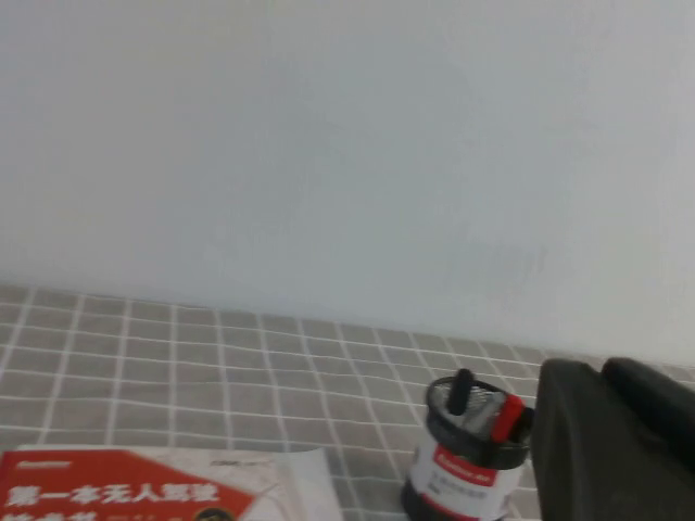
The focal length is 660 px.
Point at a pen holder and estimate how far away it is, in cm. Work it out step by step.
Position in the image: (467, 455)
Edges: (420, 444), (521, 469)
Apparent size = √((521 - 420)² + (469 - 444)²) = 104 px
Real size ≈ 7.7 cm
Depth = focal length · real size / apparent size = 660 · 7.7 / 104 = 48.9 cm
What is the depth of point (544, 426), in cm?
11.7
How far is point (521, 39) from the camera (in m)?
0.705
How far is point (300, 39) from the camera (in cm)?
66.1
